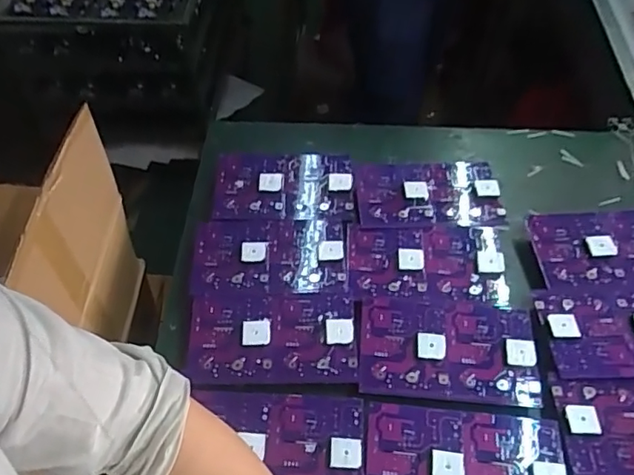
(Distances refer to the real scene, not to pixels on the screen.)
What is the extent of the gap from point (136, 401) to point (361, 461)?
0.28 m

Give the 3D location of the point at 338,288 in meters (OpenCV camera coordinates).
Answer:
(0.025, 0.067, 0.700)

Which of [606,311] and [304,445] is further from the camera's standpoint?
[606,311]

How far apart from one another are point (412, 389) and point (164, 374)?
12.60 inches

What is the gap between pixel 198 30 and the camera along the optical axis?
1.57 meters

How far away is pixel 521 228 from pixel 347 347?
32.5 cm

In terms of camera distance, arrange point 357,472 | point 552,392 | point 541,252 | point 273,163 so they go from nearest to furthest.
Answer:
point 357,472 → point 552,392 → point 541,252 → point 273,163

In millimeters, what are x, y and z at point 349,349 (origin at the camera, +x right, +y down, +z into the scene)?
(37, 135, 647)

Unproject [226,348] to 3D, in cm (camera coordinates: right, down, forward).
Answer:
(-10.9, 13.5, 64.3)

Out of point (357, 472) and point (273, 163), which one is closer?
point (357, 472)

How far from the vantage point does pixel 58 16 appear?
1.44 meters

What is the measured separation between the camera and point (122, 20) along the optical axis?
145.8 cm

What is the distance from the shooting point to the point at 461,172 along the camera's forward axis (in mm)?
843

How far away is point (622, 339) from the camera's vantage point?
0.66 meters

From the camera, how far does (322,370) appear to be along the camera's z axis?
2.066 ft

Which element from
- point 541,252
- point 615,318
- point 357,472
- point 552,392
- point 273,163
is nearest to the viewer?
point 357,472

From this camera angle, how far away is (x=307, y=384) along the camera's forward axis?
61.8cm

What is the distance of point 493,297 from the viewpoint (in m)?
0.70

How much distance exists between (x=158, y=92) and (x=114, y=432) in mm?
1434

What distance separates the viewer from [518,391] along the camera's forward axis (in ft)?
2.03

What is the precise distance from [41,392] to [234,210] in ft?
1.67

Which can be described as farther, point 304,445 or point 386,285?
point 386,285

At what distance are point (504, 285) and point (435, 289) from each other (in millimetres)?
86
